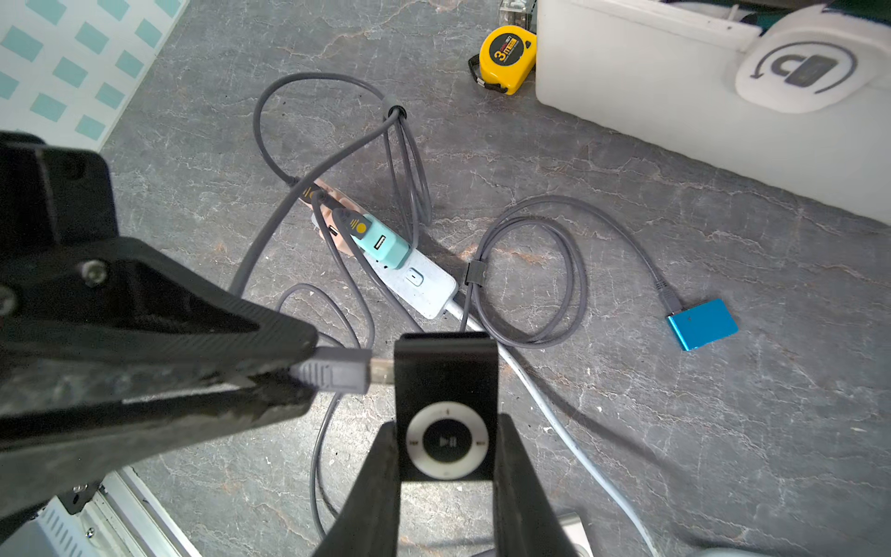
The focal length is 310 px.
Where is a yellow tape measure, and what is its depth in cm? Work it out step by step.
Location: (506, 59)
Endpoints: (483, 42), (528, 74)
Span in pixels = sqrt((528 - 483)^2 + (74 - 42)^2) = 55 px
Actual span: about 5.8 cm
Distance from the camera = focal length * actual span / span in pixels = 310 * 5.8 / 55 = 32.7 cm
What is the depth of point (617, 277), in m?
0.28
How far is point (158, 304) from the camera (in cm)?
9.5
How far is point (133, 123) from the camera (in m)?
0.47
